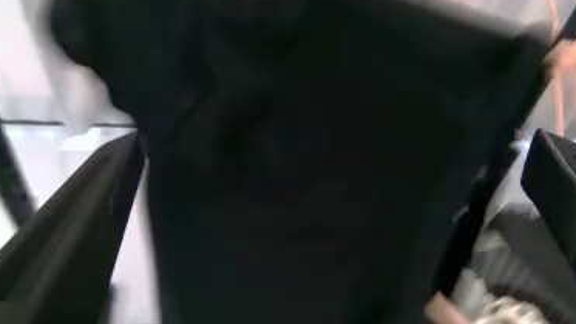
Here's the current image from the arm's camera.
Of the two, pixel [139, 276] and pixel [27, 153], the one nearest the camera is pixel [139, 276].
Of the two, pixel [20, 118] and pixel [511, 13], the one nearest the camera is pixel [511, 13].
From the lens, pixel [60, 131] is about 163 centimeters away.
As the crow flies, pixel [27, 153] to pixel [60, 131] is 12 centimeters.
